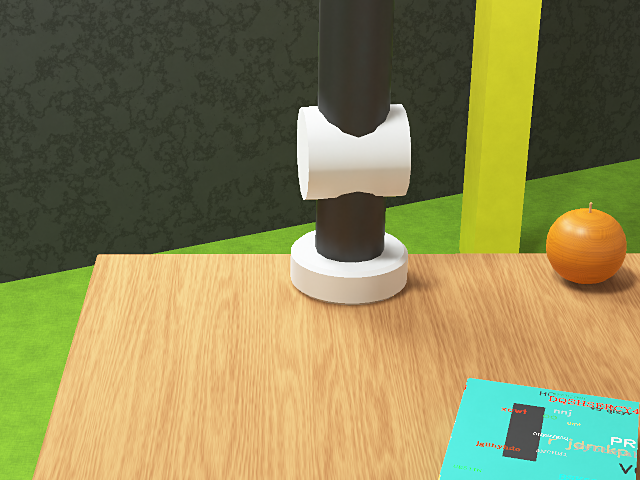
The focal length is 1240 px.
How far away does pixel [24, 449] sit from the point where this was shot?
approximately 2.58 meters
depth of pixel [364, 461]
approximately 0.93 meters
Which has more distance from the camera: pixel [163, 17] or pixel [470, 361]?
pixel [163, 17]
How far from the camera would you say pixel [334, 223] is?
approximately 1.16 meters
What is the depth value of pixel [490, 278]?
approximately 1.22 meters
